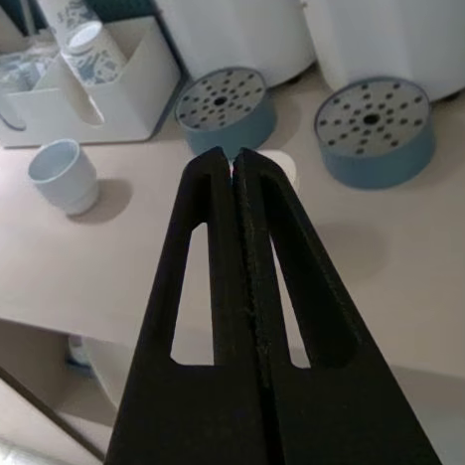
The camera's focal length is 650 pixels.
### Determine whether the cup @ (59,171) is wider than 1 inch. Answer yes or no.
Yes

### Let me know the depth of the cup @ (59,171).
33.0 inches

